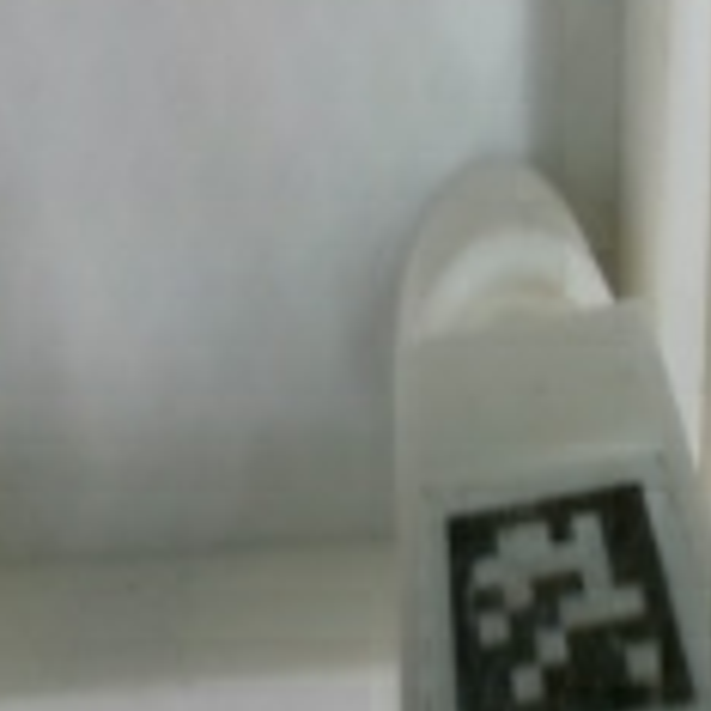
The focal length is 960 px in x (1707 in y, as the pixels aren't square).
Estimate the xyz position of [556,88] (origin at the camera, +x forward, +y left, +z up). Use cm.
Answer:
(14.7, -3.1, 2.3)

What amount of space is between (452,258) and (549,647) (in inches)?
1.98

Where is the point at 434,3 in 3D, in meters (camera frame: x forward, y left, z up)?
(0.146, -0.012, 0.030)

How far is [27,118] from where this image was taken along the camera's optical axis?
0.151 m

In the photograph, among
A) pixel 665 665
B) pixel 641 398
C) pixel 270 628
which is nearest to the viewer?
pixel 665 665

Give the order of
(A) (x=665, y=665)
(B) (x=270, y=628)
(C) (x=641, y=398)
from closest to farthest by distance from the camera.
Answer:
(A) (x=665, y=665), (C) (x=641, y=398), (B) (x=270, y=628)

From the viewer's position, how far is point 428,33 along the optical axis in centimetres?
14.6

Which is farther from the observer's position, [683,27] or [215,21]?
[215,21]

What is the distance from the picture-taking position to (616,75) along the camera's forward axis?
0.146 m

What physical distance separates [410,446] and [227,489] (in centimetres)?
6.2

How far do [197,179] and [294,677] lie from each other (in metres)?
0.046

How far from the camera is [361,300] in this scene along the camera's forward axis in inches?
6.04

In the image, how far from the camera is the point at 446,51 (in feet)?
0.482

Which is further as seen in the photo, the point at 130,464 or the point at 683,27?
the point at 130,464

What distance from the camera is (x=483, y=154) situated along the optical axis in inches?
5.87

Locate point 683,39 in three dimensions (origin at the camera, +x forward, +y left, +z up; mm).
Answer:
(119, -42, 23)

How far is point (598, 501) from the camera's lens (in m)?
0.094

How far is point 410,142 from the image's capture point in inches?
5.88

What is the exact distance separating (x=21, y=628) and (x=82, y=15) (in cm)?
5.2

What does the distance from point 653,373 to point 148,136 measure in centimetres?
8.2

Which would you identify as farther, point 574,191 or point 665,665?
point 574,191

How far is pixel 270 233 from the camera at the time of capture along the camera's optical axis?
6.00 inches
